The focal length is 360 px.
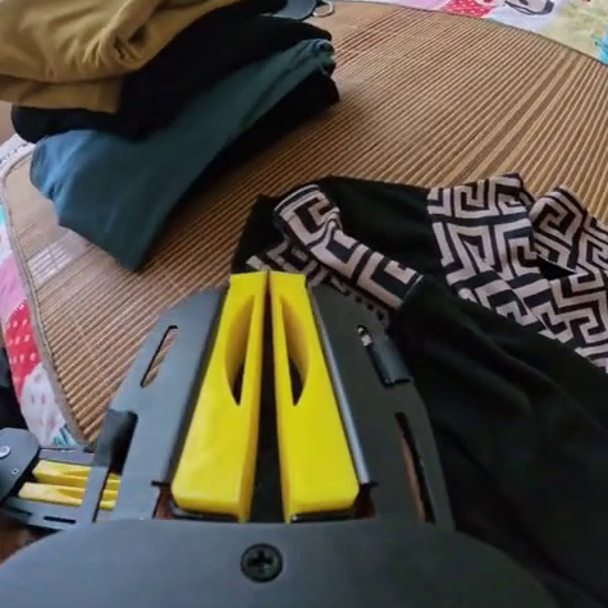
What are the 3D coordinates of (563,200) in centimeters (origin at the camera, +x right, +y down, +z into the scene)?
(27.7, -10.4, 31.8)

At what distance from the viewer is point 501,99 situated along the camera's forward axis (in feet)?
1.495

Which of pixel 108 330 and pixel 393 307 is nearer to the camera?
pixel 393 307

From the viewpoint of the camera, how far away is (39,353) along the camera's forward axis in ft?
1.236

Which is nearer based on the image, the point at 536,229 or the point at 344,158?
the point at 536,229

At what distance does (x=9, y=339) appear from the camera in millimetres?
414

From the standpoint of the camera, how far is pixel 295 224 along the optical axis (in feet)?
1.030

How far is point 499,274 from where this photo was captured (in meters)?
0.316

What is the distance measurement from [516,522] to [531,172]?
37.8 cm

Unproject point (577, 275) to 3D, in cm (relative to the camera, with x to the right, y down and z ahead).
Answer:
(26.2, -2.3, 29.0)

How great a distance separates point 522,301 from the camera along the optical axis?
0.295 metres

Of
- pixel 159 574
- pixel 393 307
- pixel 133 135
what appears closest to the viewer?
pixel 159 574

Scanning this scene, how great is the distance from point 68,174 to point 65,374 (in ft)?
0.846

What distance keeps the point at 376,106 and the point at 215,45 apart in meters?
0.253

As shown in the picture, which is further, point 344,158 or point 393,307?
point 344,158

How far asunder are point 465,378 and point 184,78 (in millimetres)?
417

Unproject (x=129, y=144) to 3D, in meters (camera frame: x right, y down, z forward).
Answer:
(-0.207, -0.193, 0.374)

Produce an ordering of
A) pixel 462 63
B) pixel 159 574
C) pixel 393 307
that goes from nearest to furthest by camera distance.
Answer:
pixel 159 574, pixel 393 307, pixel 462 63

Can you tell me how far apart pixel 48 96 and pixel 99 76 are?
97 mm

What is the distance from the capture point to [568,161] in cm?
37.7

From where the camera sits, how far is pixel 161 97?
34.9 centimetres

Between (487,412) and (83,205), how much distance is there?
474 millimetres

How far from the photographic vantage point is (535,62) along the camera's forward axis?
1.623 feet
